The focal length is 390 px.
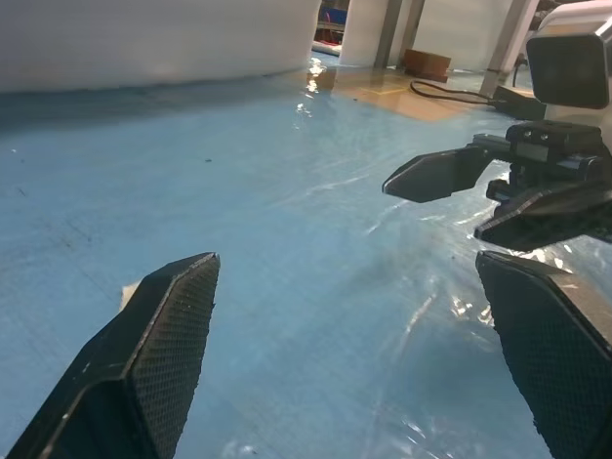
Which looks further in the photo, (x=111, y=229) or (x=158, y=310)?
(x=111, y=229)

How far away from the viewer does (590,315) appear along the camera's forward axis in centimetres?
6.5

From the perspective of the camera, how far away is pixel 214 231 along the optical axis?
0.283m

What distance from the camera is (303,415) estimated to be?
6.59 inches

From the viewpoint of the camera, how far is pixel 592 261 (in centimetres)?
31.5

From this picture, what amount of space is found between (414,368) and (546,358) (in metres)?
0.132

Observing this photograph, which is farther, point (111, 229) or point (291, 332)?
point (111, 229)

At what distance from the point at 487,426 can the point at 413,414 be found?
0.034 metres

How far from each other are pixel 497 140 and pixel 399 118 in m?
0.453

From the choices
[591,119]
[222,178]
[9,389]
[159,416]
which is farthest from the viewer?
[222,178]

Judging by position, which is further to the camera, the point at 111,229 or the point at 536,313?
the point at 111,229

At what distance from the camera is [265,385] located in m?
0.179

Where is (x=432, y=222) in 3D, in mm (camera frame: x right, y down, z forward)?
(113, -7, 338)

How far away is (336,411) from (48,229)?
22.7 cm

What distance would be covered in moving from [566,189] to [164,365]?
0.188 m

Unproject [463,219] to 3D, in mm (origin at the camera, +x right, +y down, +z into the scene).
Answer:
(145, -10, 349)

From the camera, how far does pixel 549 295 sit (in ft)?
0.240

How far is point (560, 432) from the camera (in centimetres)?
6.9

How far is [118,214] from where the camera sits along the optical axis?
0.288 meters

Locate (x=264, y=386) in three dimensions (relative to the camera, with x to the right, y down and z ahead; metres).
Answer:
(-0.019, 0.073, 0.178)

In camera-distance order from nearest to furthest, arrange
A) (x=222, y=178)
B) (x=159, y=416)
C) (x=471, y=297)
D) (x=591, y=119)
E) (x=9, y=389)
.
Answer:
1. (x=159, y=416)
2. (x=9, y=389)
3. (x=591, y=119)
4. (x=471, y=297)
5. (x=222, y=178)

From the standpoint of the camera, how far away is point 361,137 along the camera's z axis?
527mm

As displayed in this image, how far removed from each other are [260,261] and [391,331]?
0.098m
